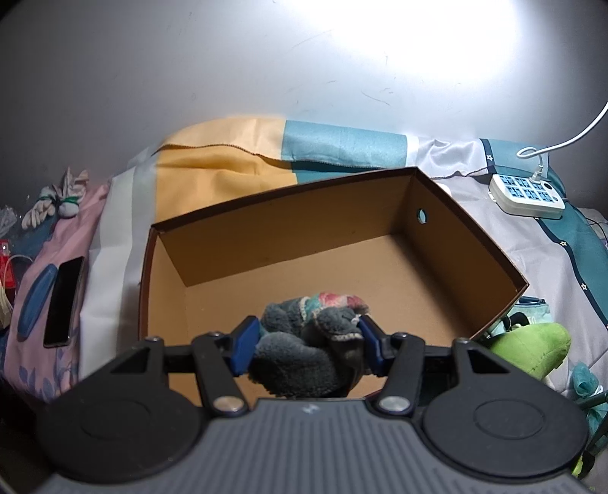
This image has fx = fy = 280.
What is the distance between the camera and point column 498, row 223? Roughly is fine. Say it as you would aloud. four hundred ten millimetres
Estimate the distance from the camera to point column 337, row 9. Roughly is fine. Say it as you would aloud. three hundred forty-five millimetres
What is the distance between point column 556, row 285 and point column 349, row 194, measured point to point? Roughly is fine. Say it as you would aloud. three hundred fifty millimetres
